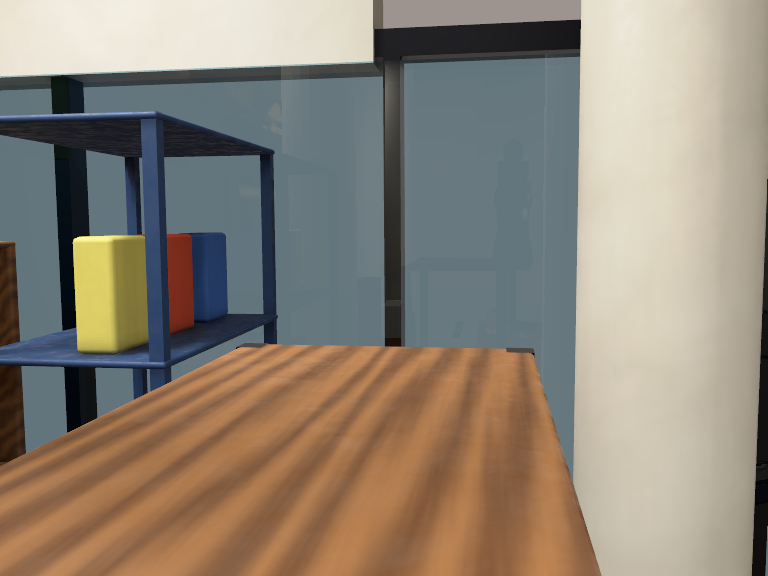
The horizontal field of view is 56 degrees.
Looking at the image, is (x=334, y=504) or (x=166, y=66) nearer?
(x=334, y=504)

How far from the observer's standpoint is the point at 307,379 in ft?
2.896

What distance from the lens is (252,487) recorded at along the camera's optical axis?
52.2 cm

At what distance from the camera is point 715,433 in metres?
1.358

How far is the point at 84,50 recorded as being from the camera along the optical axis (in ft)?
7.307

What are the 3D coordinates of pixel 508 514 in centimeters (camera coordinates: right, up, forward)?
(8.1, -14.7, 47.1)

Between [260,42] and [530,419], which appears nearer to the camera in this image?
[530,419]

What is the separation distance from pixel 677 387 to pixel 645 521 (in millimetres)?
269

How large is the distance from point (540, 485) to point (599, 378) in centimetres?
97.5

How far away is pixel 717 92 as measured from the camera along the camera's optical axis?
130.0cm

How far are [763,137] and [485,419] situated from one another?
3.241 ft

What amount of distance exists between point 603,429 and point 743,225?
1.533 ft

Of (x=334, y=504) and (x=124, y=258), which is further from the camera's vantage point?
(x=124, y=258)

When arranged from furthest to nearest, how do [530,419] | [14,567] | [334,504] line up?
[530,419] > [334,504] > [14,567]

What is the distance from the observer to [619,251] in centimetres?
138.7

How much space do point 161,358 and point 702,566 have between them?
1.104m

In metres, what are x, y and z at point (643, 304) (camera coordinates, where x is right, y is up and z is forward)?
(0.487, -0.031, 1.364)

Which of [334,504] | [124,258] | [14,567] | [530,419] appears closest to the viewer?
[14,567]

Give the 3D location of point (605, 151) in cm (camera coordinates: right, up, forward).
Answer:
(42.7, 26.3, 140.1)

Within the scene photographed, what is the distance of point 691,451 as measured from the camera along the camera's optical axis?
1.359m

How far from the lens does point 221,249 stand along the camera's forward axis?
6.667 feet

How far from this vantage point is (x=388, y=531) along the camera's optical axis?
1.464 ft

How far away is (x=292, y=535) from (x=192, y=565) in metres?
0.063
